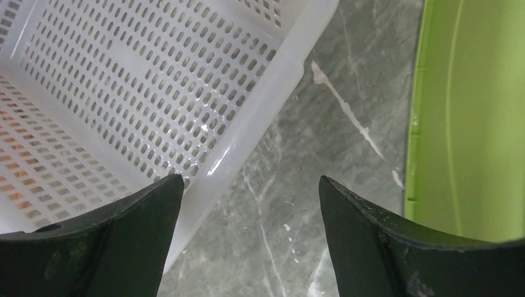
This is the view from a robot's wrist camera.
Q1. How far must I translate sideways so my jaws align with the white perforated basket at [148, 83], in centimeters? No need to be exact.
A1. left: 11

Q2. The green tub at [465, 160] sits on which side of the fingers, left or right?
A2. right

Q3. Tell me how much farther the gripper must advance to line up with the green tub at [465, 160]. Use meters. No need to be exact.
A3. 0.01

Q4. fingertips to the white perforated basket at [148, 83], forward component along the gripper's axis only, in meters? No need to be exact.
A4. 0.14

